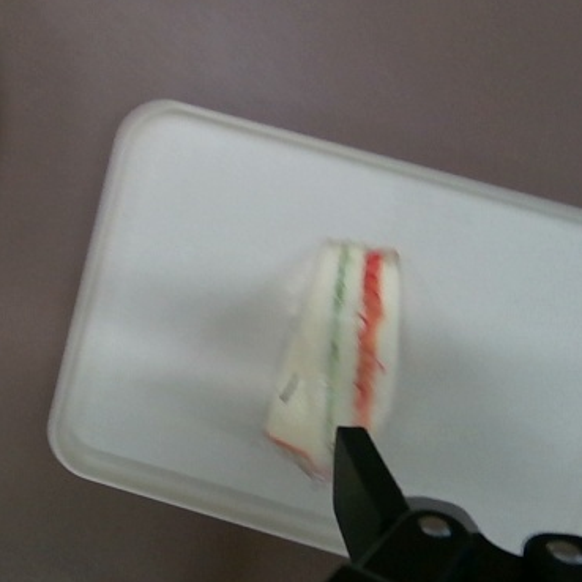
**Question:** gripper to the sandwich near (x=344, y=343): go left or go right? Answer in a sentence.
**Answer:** The side of the gripper that the sandwich near (x=344, y=343) is on is the right.

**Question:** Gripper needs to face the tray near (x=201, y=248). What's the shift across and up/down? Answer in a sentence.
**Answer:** The sideways and vertical offset from the gripper's axis to the tray near (x=201, y=248) is 0.011 m to the right and 0.005 m up.

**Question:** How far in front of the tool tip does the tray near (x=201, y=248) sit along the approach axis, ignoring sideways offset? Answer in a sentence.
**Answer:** In the pointing direction, the distance still to close between the jaws and the tray near (x=201, y=248) is 0.249 m.

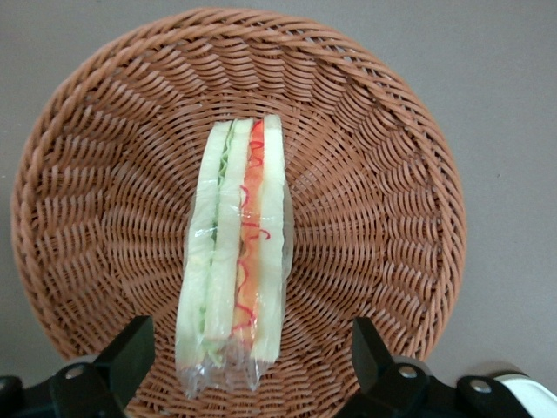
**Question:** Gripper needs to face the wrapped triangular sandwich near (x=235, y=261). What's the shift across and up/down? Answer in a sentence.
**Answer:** The sideways and vertical offset from the gripper's axis to the wrapped triangular sandwich near (x=235, y=261) is 0.010 m to the left and 0.029 m up.

